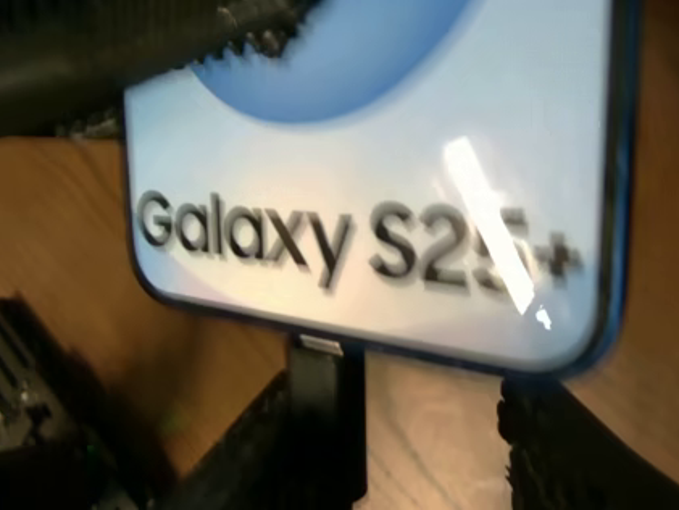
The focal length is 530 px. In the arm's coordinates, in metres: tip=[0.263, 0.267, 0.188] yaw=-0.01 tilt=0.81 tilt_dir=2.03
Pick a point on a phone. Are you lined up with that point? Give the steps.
Phone: pixel (381, 176)
Going straight down, the gripper lands at: (390, 409)
Gap right in the picture ≈ 0.017 m
Gap up in the picture ≈ 0.029 m
Picture right, in the arm's axes = (cos(yaw), sin(yaw)) = (cos(-0.01), sin(-0.01)) = (1.000, -0.010)
Picture up, in the arm's axes = (-sin(yaw), cos(yaw)) = (0.010, 1.000)
Move = gap right * picture right + gap up * picture up = 0.017 * (1.000, -0.010) + 0.029 * (0.010, 1.000) = (0.017, 0.029) m
New position = tip + move = (0.263, 0.267) + (0.017, 0.029) = (0.280, 0.296) m
Distance to move = sqrt(0.017^2 + 0.029^2) = 0.034 m
Lined up (within 0.02 m)? 0.034 >= 0.02, so no
